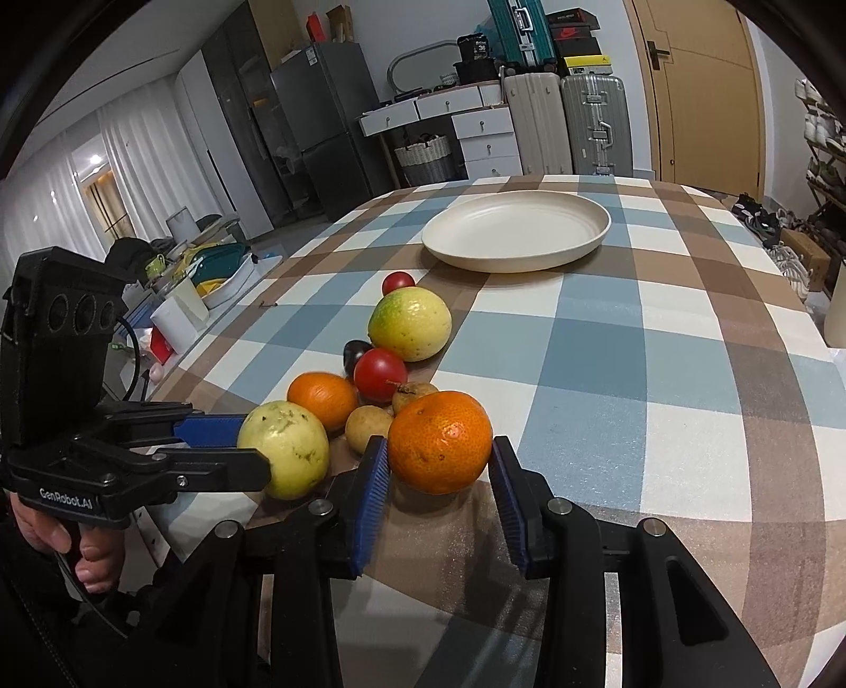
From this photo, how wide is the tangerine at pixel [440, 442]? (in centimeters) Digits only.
3.7
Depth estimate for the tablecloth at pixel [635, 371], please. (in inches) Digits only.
6.6
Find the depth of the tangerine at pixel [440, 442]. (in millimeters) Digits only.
105
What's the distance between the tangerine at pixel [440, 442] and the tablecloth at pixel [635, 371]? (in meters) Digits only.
0.134
